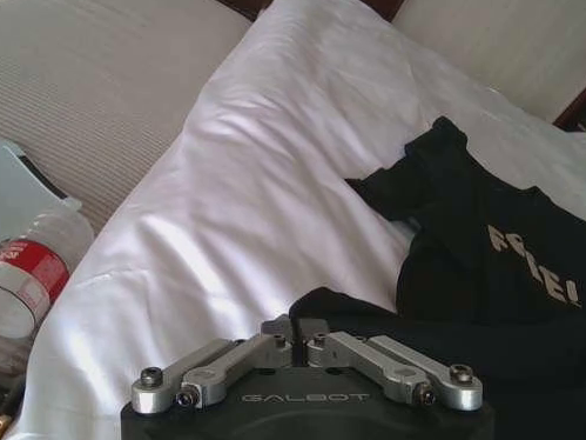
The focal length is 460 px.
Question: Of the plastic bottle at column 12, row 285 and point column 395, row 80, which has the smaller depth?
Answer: The plastic bottle at column 12, row 285.

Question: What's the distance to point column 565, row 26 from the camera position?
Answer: 332.0 cm.

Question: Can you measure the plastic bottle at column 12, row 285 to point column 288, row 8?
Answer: 99.1 cm.

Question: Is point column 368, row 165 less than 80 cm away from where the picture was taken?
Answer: Yes.

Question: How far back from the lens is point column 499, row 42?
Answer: 341.1 cm.

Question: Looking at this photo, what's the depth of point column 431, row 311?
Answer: 39.2 cm.

